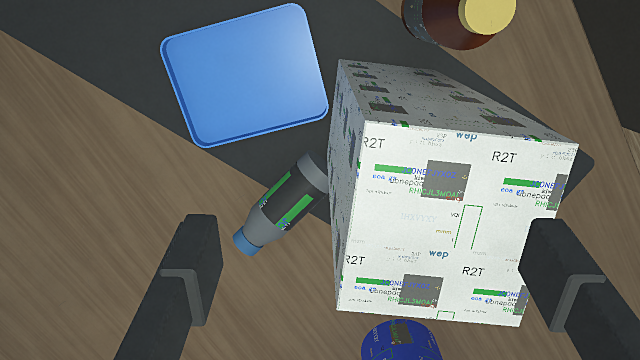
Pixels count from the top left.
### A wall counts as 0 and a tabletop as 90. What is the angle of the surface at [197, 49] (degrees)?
90

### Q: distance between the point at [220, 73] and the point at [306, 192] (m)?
0.137

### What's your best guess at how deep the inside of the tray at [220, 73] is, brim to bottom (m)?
0.012

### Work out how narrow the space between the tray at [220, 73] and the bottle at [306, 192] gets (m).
0.025

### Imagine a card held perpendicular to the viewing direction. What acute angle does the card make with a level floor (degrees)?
21

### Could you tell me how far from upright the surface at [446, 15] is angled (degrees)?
27

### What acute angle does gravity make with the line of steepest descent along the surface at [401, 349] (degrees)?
0

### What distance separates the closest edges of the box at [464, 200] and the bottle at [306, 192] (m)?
0.006

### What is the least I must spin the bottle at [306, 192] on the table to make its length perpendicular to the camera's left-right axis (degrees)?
45

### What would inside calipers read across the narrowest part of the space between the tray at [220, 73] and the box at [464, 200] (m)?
0.005

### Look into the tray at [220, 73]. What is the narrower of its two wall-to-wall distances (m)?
0.102

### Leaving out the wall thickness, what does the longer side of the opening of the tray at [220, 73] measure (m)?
0.130

